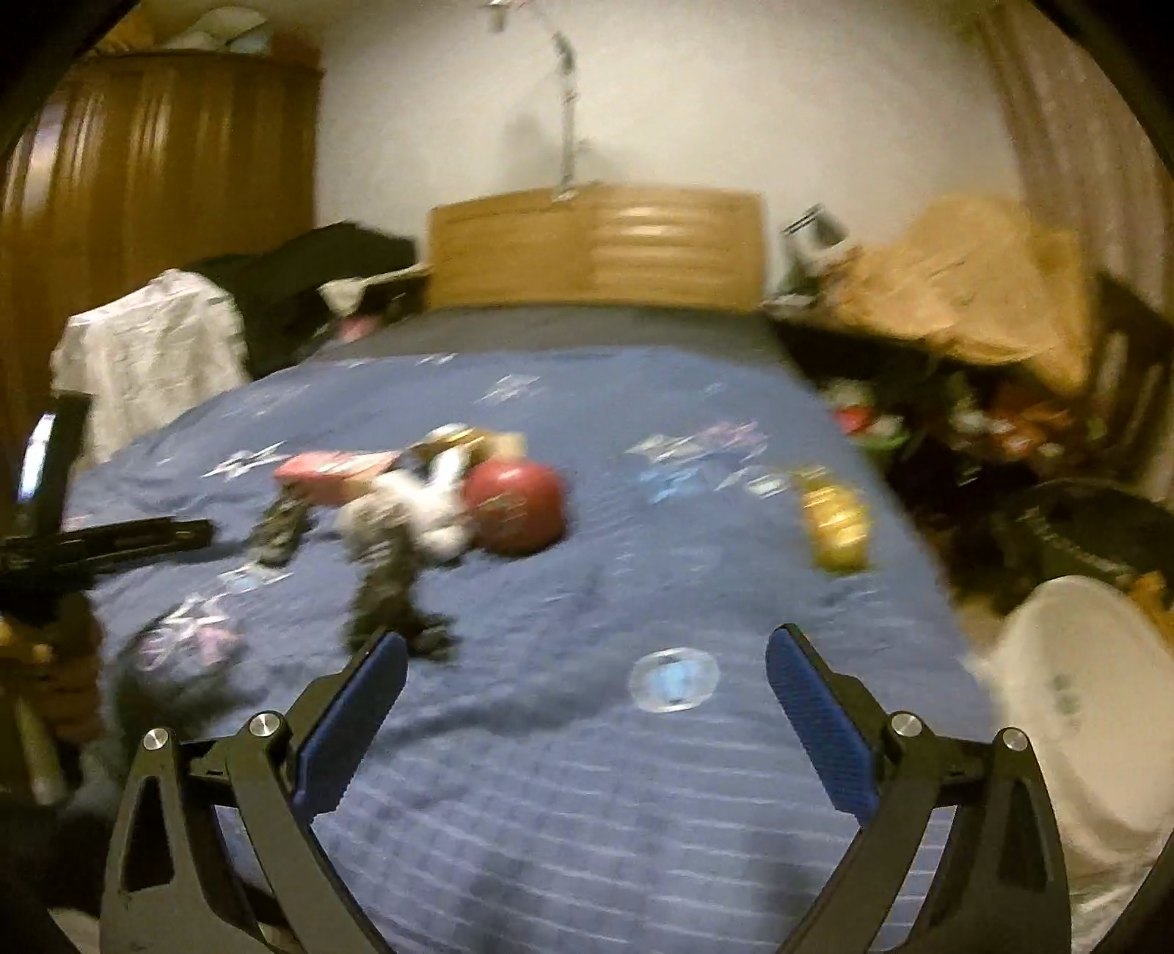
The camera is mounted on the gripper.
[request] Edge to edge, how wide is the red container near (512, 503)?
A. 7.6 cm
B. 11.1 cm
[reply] A
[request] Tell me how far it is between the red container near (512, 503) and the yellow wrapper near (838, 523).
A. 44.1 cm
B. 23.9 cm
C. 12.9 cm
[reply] B
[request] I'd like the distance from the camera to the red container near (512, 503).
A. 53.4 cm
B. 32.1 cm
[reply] B
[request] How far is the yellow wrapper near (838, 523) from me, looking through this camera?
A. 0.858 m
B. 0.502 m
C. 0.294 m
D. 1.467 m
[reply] C
